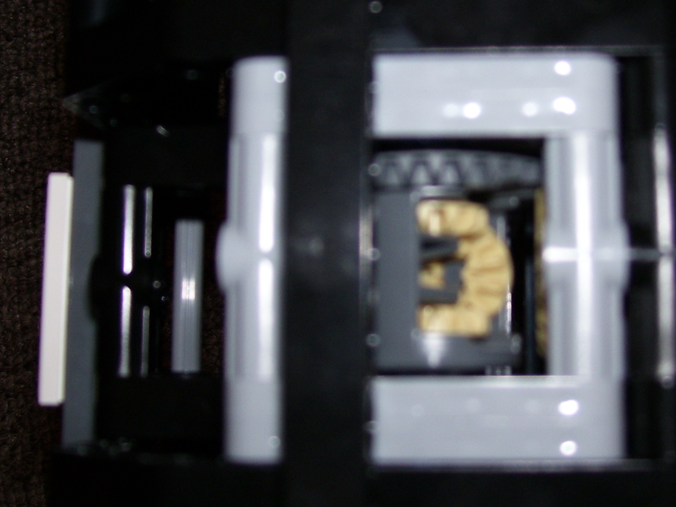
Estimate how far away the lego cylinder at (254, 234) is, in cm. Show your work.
Edges: (252, 58), (247, 461)
Real size ≈ 4.1 cm
Apparent size = √((252 - 247)² + (461 - 58)²) = 403 px
Focal length ≈ 1190 px
Distance = focal length × real size / apparent size = 1190 × 4.1 / 403 = 12.1 cm
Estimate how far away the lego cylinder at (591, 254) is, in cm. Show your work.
Edges: (584, 129), (584, 375)
Real size ≈ 2.5 cm
Apparent size = 375 - 129 = 246 px
Distance = focal length × real size / apparent size = 1190 × 2.5 / 246 = 12.1 cm
